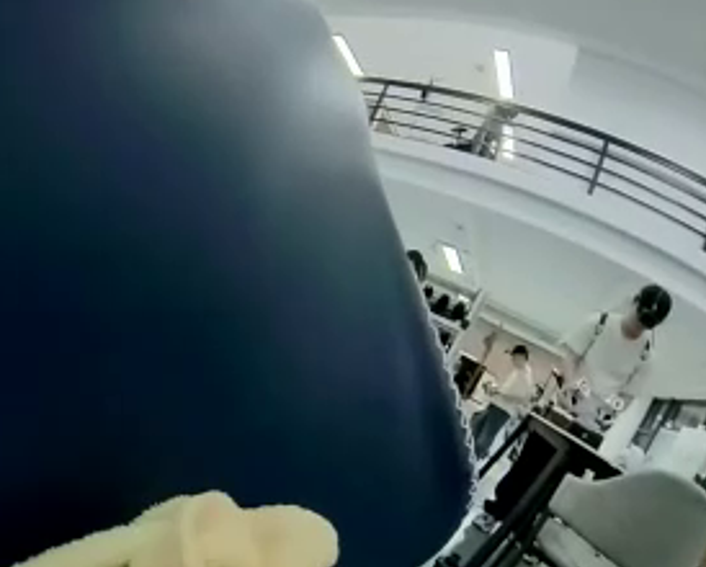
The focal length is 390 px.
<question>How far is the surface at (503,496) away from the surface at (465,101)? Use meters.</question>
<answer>4.51 metres</answer>
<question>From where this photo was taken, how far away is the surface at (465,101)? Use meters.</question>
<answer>4.97 metres</answer>
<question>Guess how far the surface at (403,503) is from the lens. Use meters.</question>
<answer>0.18 metres</answer>
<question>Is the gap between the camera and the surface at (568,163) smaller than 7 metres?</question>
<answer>yes</answer>
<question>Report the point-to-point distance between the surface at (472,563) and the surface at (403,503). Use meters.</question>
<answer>1.22 metres</answer>
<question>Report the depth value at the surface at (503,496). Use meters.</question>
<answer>2.14 metres</answer>
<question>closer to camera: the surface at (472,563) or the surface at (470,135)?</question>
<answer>the surface at (472,563)</answer>
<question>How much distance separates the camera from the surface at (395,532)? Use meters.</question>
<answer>0.18 metres</answer>
